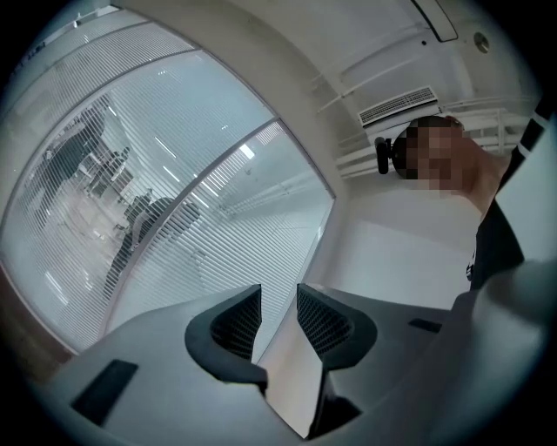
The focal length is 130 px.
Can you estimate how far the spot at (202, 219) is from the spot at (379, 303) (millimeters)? 705 mm or so.
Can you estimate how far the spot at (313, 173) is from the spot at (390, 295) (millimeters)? 1149 mm or so.
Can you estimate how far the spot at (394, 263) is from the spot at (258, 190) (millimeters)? 1106 mm or so.
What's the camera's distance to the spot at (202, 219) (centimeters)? It's 60.1 cm away.
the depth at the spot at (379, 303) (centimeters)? That's 5.4 cm.
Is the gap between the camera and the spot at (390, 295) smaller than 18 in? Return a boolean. False
